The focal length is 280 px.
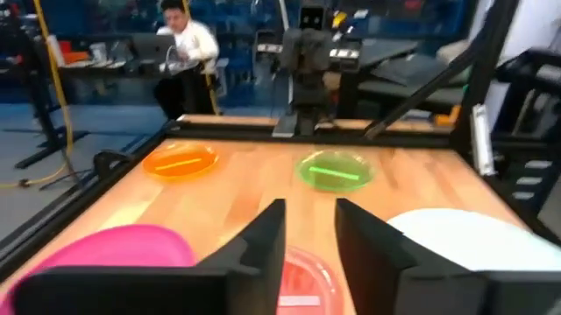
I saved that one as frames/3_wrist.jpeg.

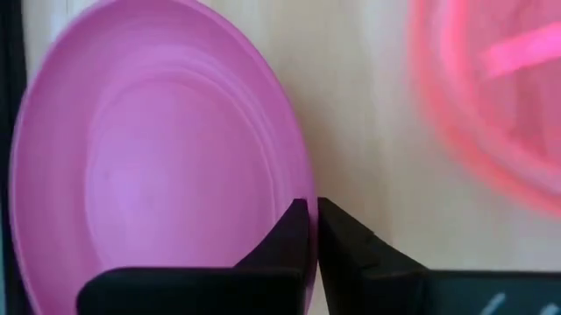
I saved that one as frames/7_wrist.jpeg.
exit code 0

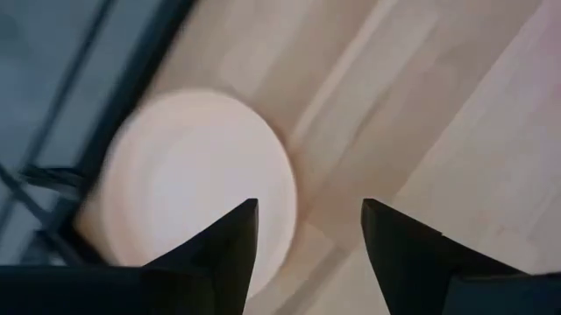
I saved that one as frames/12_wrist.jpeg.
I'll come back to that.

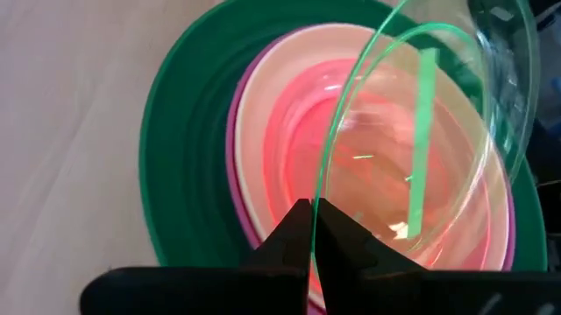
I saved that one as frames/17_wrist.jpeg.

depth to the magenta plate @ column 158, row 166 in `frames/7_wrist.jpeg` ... 152 mm
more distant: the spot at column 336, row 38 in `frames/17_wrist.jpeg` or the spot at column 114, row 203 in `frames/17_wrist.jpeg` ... the spot at column 336, row 38 in `frames/17_wrist.jpeg`
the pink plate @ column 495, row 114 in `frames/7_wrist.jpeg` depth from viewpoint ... 121 mm
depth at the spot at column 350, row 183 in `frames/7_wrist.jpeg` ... 141 mm
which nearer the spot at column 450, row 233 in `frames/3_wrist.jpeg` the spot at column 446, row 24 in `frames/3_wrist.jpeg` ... the spot at column 450, row 233 in `frames/3_wrist.jpeg`
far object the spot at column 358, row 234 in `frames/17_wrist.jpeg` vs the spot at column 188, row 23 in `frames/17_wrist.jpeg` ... the spot at column 188, row 23 in `frames/17_wrist.jpeg`
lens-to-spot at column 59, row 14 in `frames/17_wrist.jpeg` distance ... 168 mm
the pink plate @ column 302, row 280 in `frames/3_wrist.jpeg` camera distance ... 354 mm
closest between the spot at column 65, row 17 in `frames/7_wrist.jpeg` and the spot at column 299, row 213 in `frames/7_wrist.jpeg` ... the spot at column 299, row 213 in `frames/7_wrist.jpeg`
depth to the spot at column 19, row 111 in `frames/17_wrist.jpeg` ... 144 mm
